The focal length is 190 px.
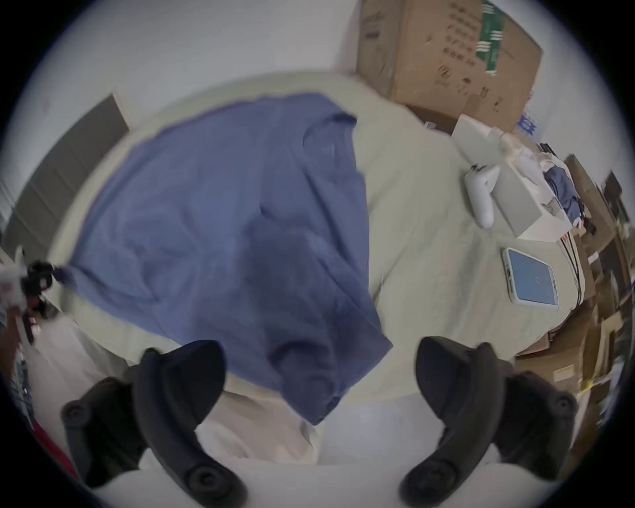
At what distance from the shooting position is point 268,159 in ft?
0.766

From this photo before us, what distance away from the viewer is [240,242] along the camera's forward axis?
180 mm

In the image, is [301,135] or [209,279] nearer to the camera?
[209,279]

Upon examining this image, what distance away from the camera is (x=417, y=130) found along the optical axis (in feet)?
0.995

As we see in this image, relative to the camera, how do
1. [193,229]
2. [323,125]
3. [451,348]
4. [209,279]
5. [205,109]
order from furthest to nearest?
[205,109], [323,125], [193,229], [209,279], [451,348]

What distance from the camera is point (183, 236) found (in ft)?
0.579

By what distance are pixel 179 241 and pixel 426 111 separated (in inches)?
25.39

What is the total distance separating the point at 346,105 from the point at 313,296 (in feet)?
1.416

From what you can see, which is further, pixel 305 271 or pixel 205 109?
pixel 205 109

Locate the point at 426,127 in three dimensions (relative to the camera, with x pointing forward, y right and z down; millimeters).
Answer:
(317, 249, -289)

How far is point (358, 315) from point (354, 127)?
1.038 ft

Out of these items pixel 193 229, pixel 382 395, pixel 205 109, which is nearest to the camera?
pixel 382 395

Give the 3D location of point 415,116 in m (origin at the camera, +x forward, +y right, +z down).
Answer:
(0.344, 0.245, -0.342)

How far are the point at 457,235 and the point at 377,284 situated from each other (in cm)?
12.5

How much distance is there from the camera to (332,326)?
5.56 inches

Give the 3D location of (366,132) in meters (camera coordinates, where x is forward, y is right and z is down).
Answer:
(0.279, 0.087, -0.214)

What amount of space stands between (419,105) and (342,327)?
0.614 metres

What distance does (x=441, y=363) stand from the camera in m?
0.062

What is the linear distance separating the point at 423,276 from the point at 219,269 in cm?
19.6

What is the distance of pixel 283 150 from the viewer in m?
0.241

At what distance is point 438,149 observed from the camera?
10.68 inches

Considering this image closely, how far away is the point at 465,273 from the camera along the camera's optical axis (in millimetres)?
160

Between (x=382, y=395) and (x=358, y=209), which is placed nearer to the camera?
(x=382, y=395)
